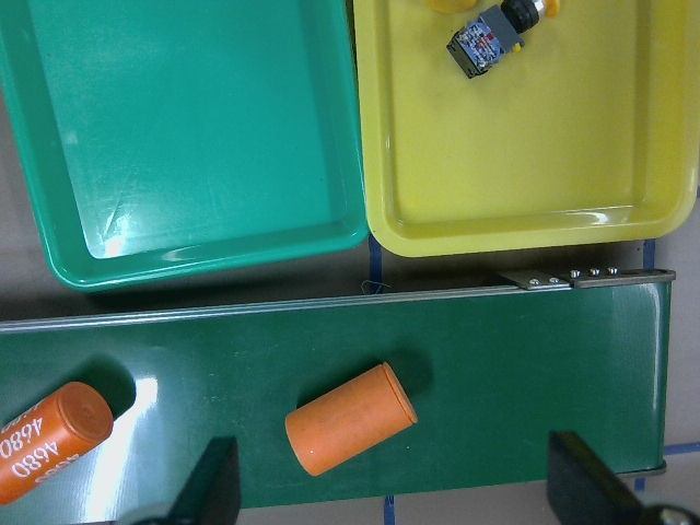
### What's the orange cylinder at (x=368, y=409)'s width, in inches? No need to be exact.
2 in

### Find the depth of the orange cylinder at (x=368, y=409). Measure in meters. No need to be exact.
0.34 m

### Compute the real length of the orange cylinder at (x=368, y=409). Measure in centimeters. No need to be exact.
9 cm

